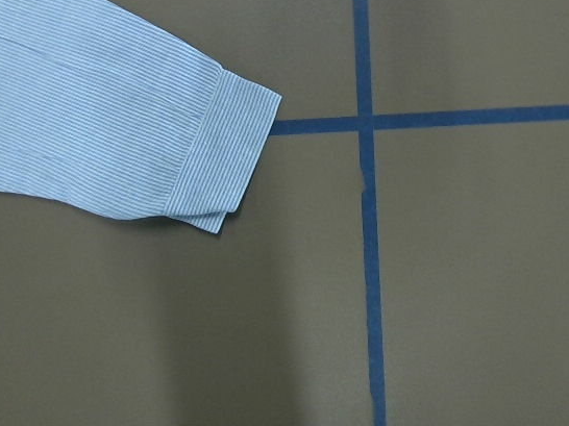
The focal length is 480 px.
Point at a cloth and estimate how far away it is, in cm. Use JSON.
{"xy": [101, 116], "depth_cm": 32.8}
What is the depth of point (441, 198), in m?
0.319
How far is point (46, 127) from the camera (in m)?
0.329
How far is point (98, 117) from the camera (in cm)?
32.8
